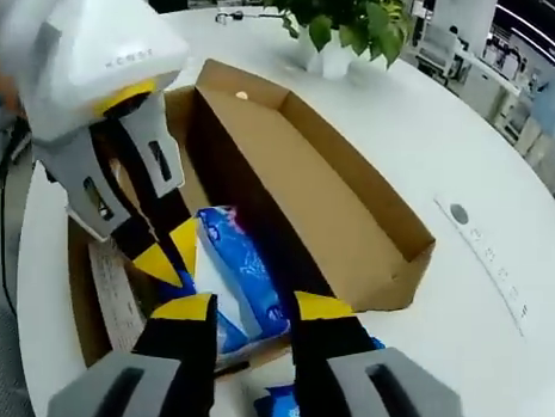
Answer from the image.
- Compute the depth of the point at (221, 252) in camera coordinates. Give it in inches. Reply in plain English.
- Along the camera's viewing axis, the point at (221, 252) is 7.6 inches out.
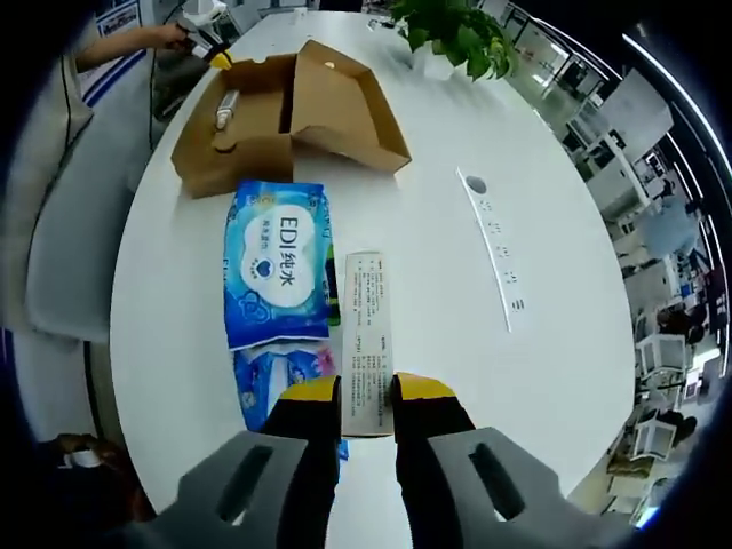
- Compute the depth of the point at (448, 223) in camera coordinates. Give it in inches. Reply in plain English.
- Along the camera's viewing axis, the point at (448, 223) is 12.8 inches out.
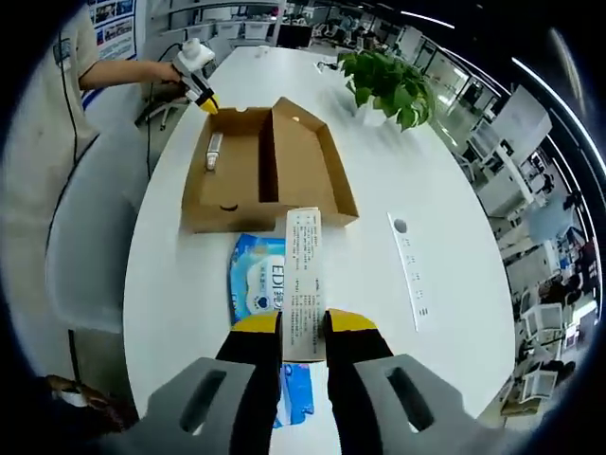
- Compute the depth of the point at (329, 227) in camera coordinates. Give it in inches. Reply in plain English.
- Along the camera's viewing axis, the point at (329, 227) is 15.7 inches out.
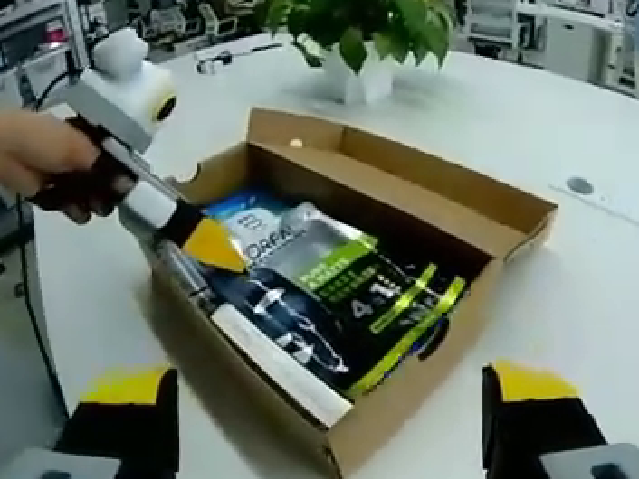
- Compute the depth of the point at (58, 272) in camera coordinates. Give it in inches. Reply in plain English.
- Along the camera's viewing axis, the point at (58, 272) is 15.7 inches out.
